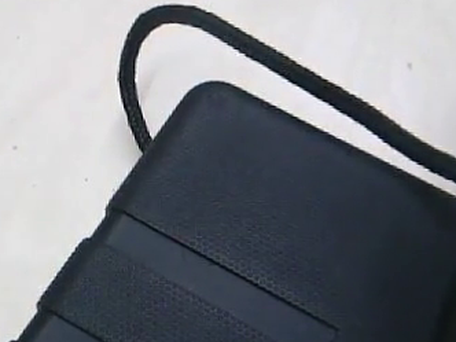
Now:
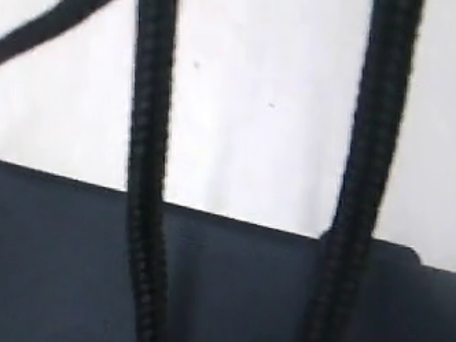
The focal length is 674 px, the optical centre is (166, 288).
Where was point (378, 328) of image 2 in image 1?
out of view
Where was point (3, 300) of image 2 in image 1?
[232, 213]
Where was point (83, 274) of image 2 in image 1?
[310, 210]
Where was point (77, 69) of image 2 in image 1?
[294, 42]
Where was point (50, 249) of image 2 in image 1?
[283, 181]
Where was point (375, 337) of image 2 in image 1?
out of view
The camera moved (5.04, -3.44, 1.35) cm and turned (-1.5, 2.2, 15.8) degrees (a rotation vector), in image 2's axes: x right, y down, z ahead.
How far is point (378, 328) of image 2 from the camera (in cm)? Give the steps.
Match in image 1: out of view, so can't triangulate
Depth by eye ≈ 18.1 cm
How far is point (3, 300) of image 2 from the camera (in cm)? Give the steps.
Match in image 1: (232, 213)
Lens distortion: small
Without the rotation = (232, 213) rotated by (1.5, -2.2, -15.8) degrees = (181, 184)
Disparity in x = 181 − 3 = 178 px
Pixels from centre = 181 − 166 = 15 px
Depth = (focal length × move right − pixels from centre × move ahead) / disparity = (674 × 5.04 − 15 × 1.35) / 178 = (3396.96 − 20.25) / 178 = 3376.71 / 178 = 19.0 cm
